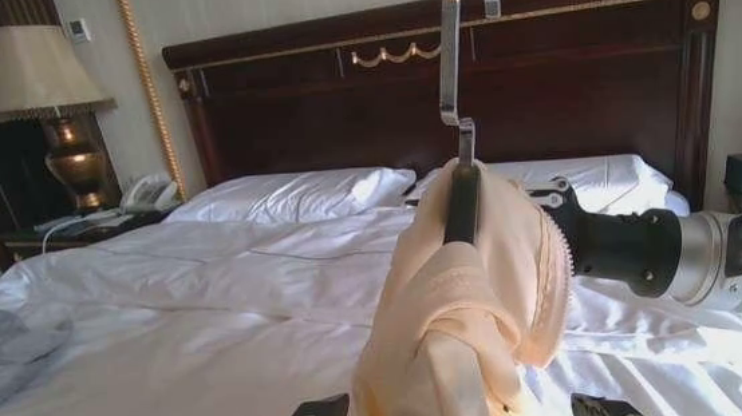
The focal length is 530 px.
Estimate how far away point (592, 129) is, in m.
1.663
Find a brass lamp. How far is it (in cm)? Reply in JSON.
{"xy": [46, 84], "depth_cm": 198.4}
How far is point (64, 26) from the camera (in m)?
2.227
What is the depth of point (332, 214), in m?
1.653
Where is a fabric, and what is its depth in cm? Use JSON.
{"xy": [311, 197], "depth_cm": 170.4}
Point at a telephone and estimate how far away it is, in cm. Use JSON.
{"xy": [153, 191], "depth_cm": 216.0}
